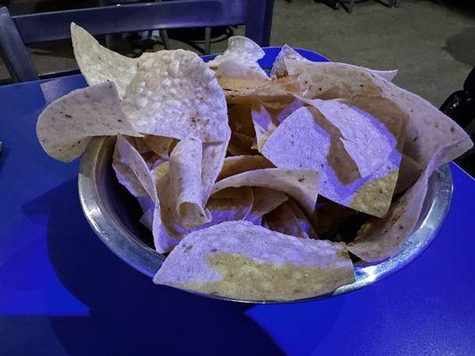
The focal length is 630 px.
Checking: how far is the tortilla chip at (255, 264) from my camera right now? 31.7 cm
Find the depth of the triangular tortilla chip at (335, 173). 37.2 cm
depth from camera for the metal bowl at (140, 246) 33.0 cm
Tell me which of pixel (459, 212) and pixel (409, 101) is more distant from the lens. pixel (459, 212)
Please give distance of the triangular tortilla chip at (335, 173) from the metal bowl at (140, 246). 12.2 cm
